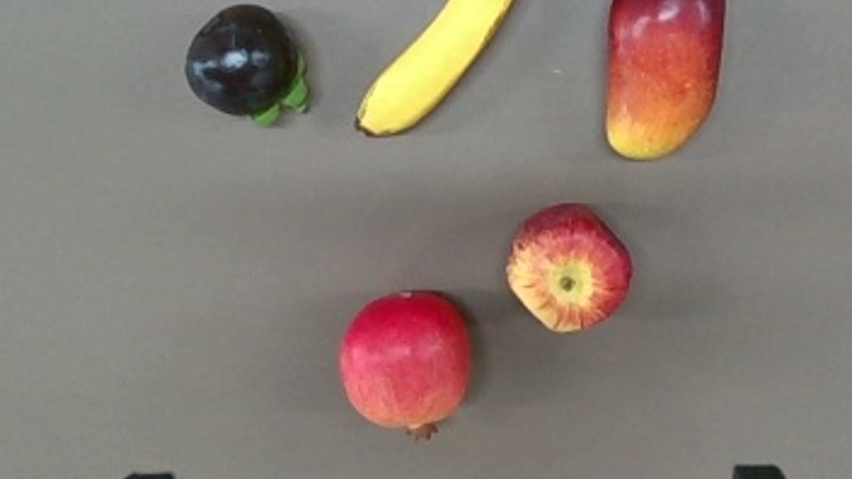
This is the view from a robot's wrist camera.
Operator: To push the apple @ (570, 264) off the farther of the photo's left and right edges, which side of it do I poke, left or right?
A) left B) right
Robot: B)
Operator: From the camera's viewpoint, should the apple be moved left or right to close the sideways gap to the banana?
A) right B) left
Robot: B)
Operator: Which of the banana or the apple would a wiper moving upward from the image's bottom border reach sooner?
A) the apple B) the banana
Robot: A)
